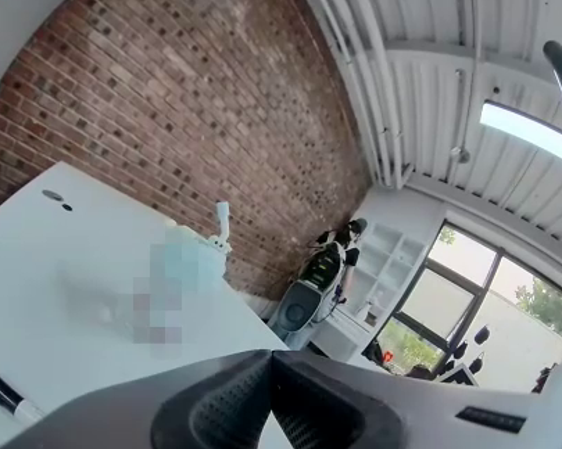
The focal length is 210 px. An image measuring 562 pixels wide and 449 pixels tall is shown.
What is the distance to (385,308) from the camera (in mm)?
2191

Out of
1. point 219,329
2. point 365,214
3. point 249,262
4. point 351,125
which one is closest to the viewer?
point 219,329

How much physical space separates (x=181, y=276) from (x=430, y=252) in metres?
3.39

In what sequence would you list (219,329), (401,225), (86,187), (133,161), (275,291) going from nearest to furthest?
1. (219,329)
2. (86,187)
3. (133,161)
4. (275,291)
5. (401,225)

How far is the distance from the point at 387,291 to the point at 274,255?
142.1cm

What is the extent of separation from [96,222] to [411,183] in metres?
3.37

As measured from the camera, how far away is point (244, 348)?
346mm

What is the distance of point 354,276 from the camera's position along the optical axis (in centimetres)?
251.1

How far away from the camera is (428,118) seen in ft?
6.36

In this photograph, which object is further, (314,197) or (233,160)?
(314,197)

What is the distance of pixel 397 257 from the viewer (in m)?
2.39

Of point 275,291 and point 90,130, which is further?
point 275,291

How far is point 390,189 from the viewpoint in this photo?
2953 millimetres

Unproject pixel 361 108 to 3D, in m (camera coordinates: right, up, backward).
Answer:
(0.815, 1.183, -1.967)

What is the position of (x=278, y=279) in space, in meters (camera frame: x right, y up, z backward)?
(-0.029, -0.631, -2.358)

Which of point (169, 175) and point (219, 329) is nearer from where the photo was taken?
point (219, 329)

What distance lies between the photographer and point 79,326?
0.508 ft

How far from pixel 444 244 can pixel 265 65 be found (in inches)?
122.76

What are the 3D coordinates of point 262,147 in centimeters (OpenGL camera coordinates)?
(-12.7, 56.4, -150.0)

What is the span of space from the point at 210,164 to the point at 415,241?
2.44m

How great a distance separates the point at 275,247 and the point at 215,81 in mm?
1499

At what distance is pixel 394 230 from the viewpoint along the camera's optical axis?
8.396ft

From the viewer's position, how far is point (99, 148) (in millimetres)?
795
